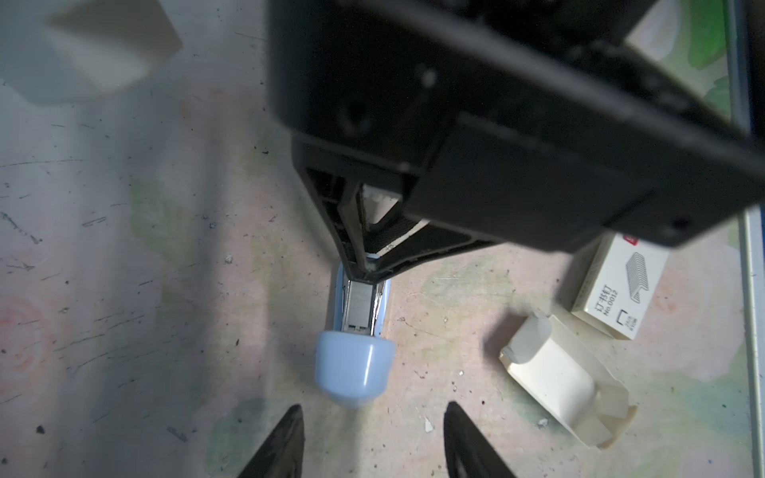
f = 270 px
Which way and how far, on each of its three axes, should the hand travel to reach the pale blue plastic stapler at (353, 369) in millimeters? Roughly is fine.
Left 7 mm; up 0 mm; forward 19 mm
